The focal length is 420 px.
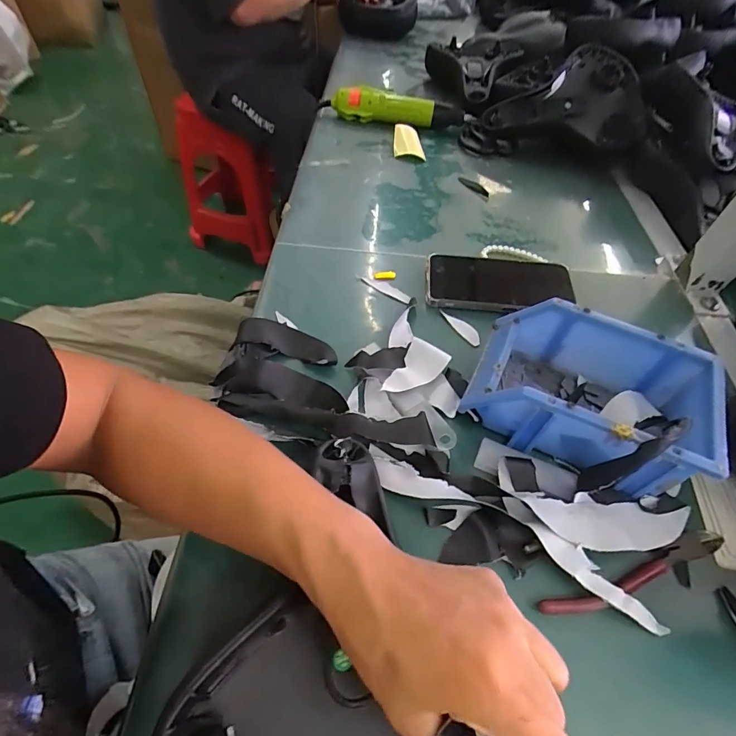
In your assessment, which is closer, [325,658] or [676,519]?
[325,658]

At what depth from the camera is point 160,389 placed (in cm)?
27.9

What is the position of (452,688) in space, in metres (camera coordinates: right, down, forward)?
(0.034, 0.128, 0.168)

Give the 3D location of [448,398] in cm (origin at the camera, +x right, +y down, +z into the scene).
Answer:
(7.4, 2.9, 39.2)

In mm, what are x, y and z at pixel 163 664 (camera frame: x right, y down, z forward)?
(-129, 187, 265)

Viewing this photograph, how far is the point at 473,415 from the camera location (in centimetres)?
36.8

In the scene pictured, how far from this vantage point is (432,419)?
37.7cm

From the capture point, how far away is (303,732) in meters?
0.212

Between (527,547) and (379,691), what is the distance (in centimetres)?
17.0

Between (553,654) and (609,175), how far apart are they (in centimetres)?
76.5

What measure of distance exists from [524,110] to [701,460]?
2.264ft

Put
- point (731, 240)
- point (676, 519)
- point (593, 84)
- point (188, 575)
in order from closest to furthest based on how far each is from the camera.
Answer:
point (188, 575), point (676, 519), point (731, 240), point (593, 84)

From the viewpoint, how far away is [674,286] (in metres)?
0.537

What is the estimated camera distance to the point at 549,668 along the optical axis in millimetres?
194

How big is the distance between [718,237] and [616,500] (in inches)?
13.79

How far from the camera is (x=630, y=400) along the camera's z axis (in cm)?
36.5

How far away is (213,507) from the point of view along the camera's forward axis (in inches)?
9.35

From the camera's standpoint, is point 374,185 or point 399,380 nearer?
point 399,380

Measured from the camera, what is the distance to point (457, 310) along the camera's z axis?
47.3 centimetres

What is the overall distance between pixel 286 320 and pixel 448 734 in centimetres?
34.9

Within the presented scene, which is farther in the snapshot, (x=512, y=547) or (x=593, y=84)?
(x=593, y=84)

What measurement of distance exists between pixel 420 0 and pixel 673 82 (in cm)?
107.2

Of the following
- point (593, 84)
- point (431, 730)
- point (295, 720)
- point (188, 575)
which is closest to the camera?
point (431, 730)
